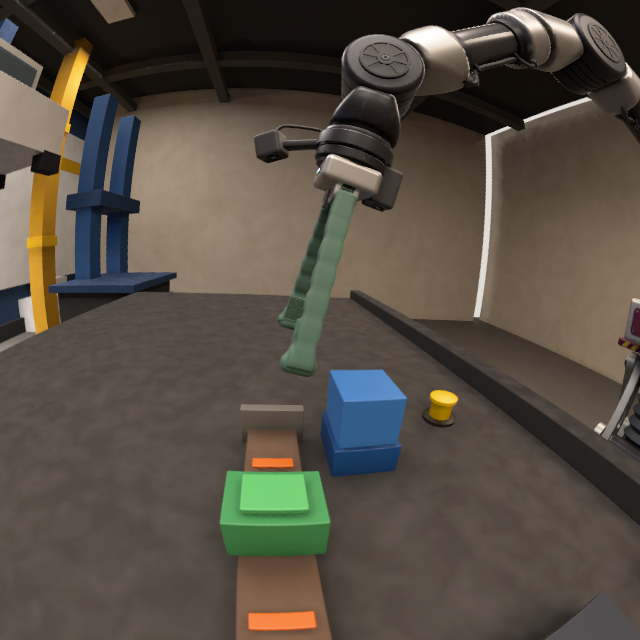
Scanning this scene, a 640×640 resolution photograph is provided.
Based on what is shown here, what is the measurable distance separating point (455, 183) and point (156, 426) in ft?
19.816

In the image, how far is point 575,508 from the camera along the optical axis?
232 millimetres

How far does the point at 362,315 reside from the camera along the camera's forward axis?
1330 mm

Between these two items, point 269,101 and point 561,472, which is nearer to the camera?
point 561,472

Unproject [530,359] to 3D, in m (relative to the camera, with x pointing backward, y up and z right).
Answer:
(-3.385, -0.553, 2.946)

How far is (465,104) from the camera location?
3.381 meters

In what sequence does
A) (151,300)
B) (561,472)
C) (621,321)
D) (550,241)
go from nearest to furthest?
(561,472)
(151,300)
(621,321)
(550,241)

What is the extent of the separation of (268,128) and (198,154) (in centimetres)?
126.0

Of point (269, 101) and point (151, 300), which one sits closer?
point (151, 300)

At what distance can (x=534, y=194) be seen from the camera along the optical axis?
13.202 feet

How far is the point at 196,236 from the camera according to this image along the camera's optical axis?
449.6cm

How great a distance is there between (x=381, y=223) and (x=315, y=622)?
17.208 ft

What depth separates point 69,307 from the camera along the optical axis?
1.518m

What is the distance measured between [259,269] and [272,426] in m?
4.602

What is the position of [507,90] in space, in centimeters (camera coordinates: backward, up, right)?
(-289.1, 350.9, 286.7)

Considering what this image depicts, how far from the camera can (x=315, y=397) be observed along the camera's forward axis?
1.840 feet

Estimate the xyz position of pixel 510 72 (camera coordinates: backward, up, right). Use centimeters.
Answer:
(-243.3, 341.5, 262.9)

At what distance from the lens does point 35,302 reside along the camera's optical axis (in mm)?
2290

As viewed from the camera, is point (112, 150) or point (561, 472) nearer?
point (561, 472)

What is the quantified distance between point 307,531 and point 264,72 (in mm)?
5291

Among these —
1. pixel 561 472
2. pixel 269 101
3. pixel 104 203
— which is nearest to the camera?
pixel 561 472

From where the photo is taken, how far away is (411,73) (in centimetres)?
17.7

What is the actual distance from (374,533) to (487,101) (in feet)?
18.659
